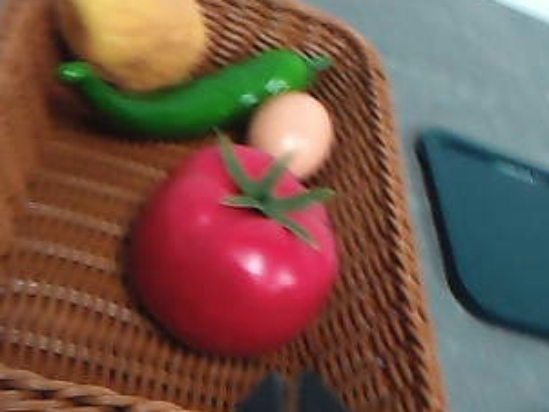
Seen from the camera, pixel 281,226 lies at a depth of 30 centimeters.
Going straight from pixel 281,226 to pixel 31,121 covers 13 centimeters.
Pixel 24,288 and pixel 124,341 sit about 4 centimeters from each other.
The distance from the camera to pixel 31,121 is 36 centimeters.
